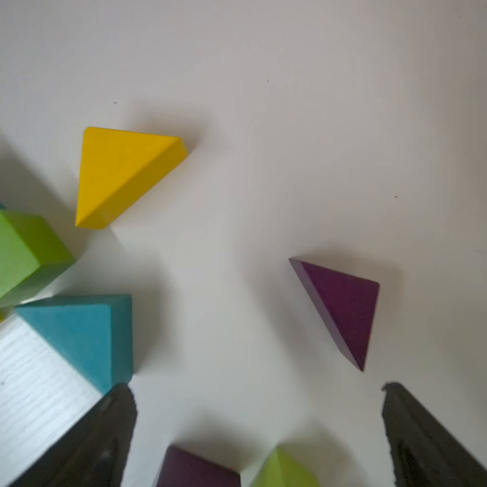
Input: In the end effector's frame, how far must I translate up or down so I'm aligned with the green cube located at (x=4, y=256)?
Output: up 21 mm
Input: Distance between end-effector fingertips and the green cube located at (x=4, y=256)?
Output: approximately 121 mm
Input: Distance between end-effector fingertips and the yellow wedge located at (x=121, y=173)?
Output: approximately 107 mm
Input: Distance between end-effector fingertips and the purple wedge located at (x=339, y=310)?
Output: approximately 65 mm
